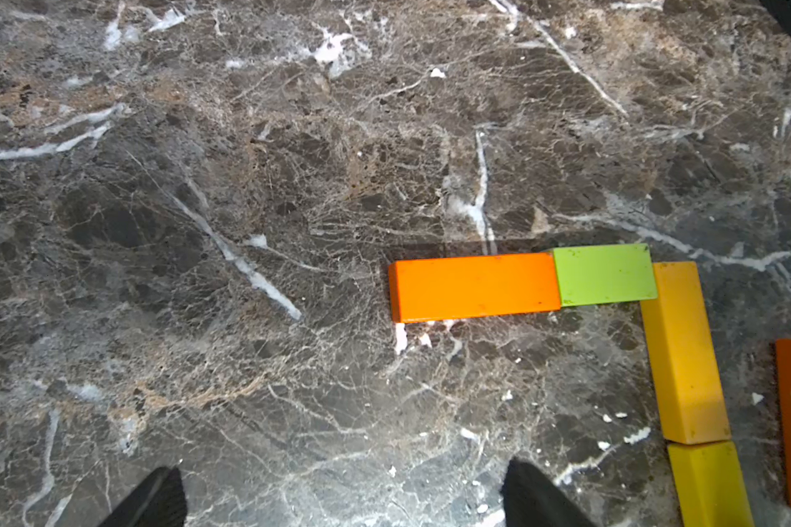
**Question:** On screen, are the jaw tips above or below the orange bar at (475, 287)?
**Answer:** Below.

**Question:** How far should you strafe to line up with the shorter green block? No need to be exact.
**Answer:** Right 145mm.

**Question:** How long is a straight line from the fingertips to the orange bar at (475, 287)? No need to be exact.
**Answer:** 142mm.

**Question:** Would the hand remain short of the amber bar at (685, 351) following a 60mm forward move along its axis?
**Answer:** Yes.

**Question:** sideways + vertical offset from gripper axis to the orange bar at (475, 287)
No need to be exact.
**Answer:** Right 71mm; down 27mm.

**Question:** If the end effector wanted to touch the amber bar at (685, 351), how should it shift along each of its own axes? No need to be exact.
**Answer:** Right 190mm; down 64mm; forward 117mm.

